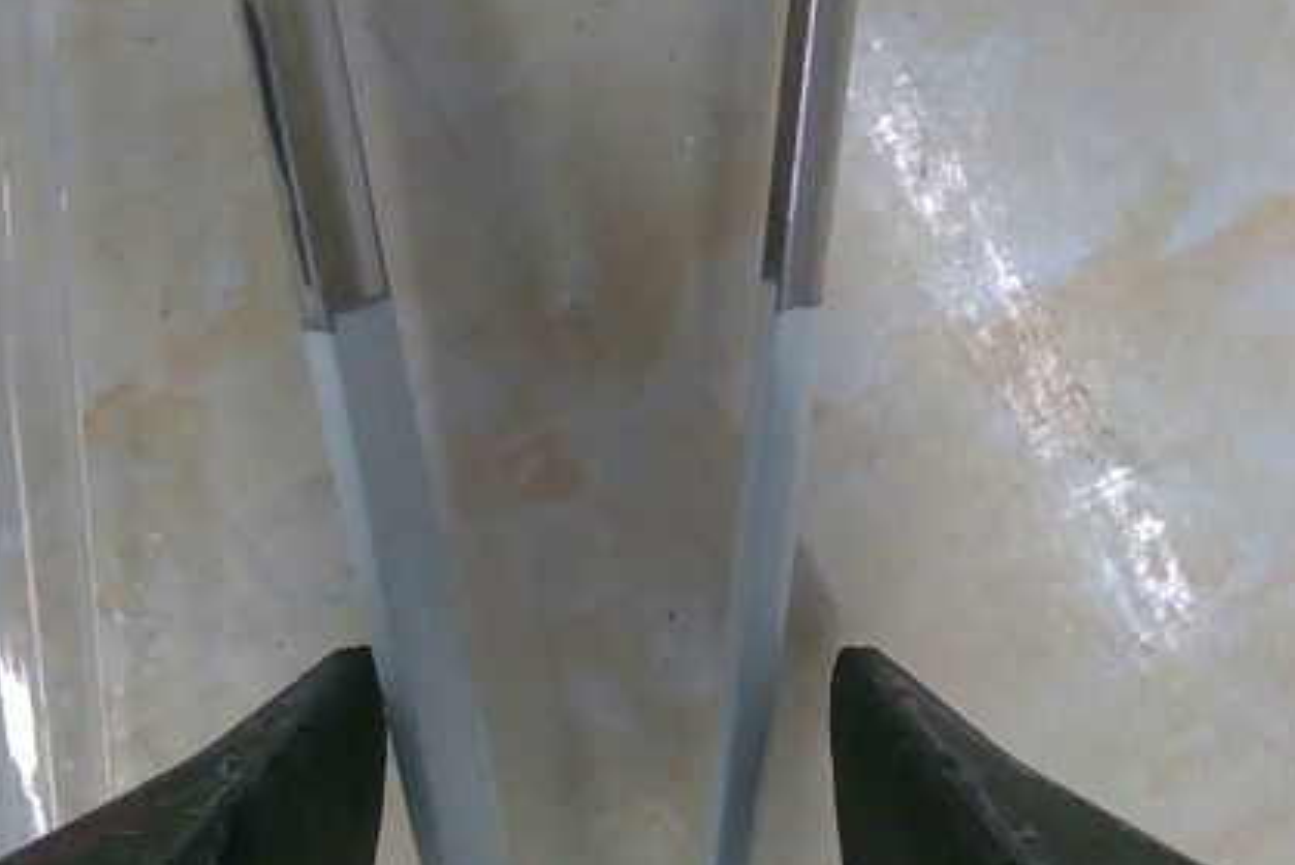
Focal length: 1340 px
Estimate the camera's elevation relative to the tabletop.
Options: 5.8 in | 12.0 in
5.8 in
